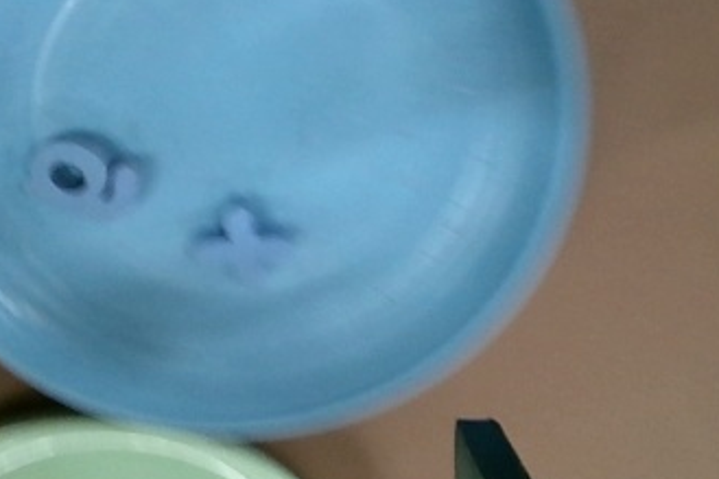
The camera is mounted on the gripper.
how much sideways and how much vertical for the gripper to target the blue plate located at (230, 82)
0.1 inches to the right, then 2.5 inches up.
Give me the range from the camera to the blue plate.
Approximately 10.0 inches.
